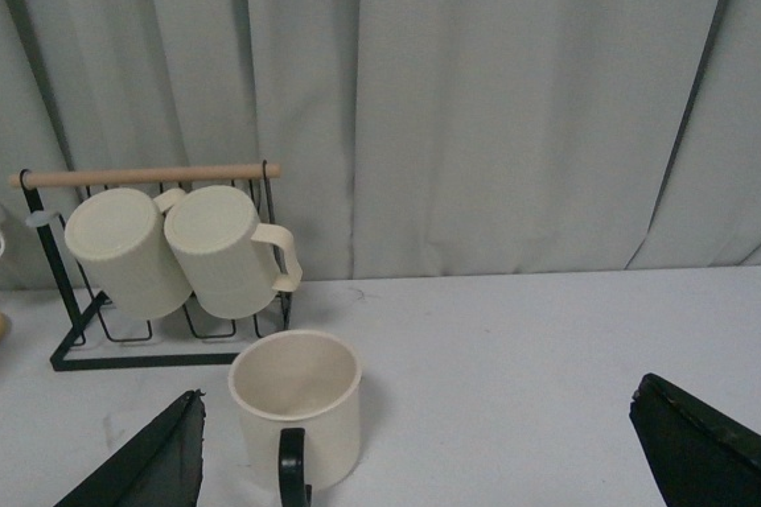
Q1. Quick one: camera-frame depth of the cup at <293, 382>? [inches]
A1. 17.2 in

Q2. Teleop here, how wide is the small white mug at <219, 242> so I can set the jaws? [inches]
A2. 3.3 in

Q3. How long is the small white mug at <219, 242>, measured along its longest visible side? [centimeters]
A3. 11.8 cm

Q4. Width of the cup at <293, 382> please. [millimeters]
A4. 81 mm

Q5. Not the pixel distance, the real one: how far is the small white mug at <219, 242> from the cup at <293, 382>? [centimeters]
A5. 12.9 cm

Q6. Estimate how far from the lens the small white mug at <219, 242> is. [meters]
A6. 0.409 m

